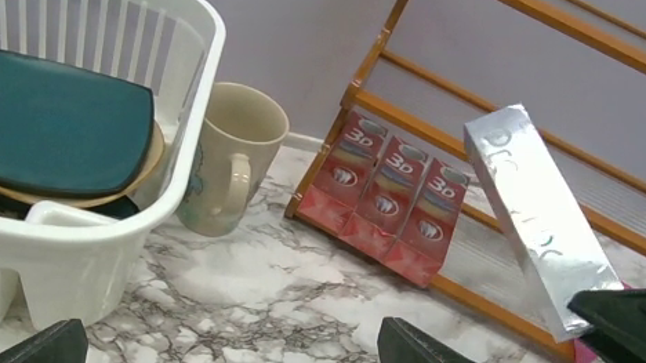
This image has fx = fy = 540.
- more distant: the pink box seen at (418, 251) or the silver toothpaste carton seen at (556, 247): pink box
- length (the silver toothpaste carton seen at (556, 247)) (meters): 0.143
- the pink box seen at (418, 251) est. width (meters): 0.052
